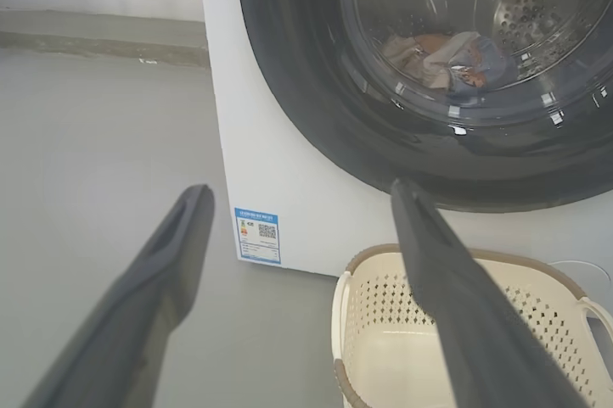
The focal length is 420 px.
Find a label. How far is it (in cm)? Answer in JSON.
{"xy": [259, 228], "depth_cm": 67.0}
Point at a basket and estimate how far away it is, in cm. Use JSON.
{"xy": [387, 351], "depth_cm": 58.1}
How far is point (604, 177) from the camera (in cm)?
44.2
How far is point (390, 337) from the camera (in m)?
0.603
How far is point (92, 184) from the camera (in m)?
0.819
